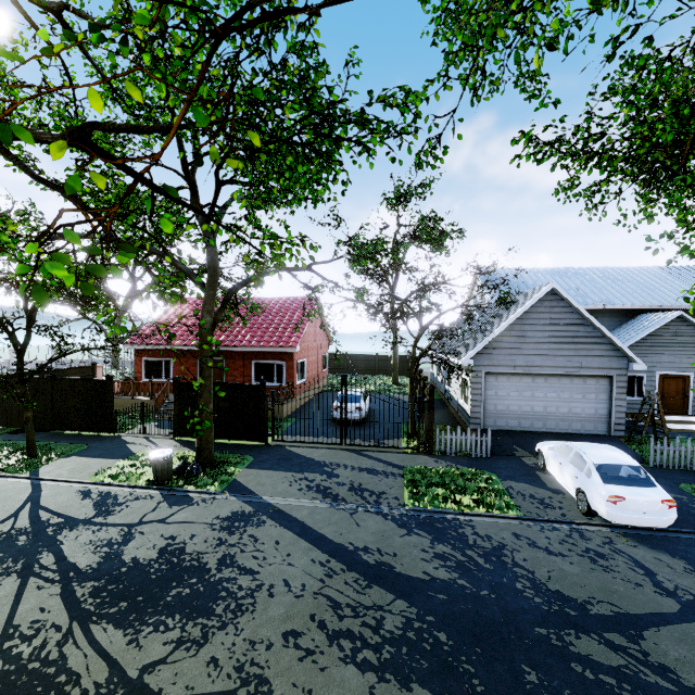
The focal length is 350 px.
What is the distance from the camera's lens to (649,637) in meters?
5.44

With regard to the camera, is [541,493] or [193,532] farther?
[541,493]

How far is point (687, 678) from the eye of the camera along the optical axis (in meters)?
4.80

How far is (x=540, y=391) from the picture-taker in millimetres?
14586

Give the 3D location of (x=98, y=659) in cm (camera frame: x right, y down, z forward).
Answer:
(-356, 446, 497)

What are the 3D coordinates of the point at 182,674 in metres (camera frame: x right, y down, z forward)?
(-2.26, 4.49, 4.77)

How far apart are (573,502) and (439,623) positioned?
6403 millimetres

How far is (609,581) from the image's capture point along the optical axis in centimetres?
670

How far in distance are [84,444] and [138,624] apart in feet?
36.6

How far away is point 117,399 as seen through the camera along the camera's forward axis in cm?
1917

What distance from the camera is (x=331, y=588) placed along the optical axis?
6.42 meters

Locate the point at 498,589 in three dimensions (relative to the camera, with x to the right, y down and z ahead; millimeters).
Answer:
(2813, 4487, 6453)

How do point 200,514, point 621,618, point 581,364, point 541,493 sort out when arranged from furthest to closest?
point 581,364, point 541,493, point 200,514, point 621,618

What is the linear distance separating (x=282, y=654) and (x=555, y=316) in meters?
14.4

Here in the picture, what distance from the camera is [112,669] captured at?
4.83 metres

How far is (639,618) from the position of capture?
582 centimetres

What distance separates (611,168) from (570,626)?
8686 millimetres

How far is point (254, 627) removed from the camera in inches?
219

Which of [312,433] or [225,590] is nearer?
[225,590]

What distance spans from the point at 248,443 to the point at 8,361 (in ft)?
135

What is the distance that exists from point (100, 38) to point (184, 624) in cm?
737

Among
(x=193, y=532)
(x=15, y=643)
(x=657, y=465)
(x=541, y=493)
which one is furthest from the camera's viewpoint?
(x=657, y=465)

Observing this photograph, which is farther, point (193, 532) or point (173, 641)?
point (193, 532)
